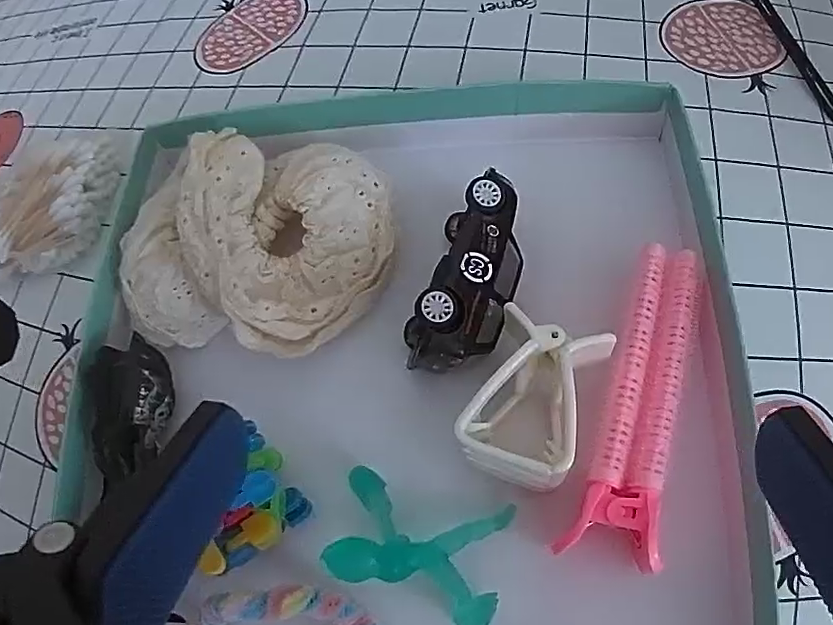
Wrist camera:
> As the camera sees it, how much left or right, up or down, and forward or back does the pink comb at pixel <626, 476> need to travel to get to the black toy car at pixel <454, 323>? Report lengths in m. Count right and down and forward as positive.
(-0.050, -0.043, 0.017)
> Is the black toy car broader than 0.011m?
Yes.
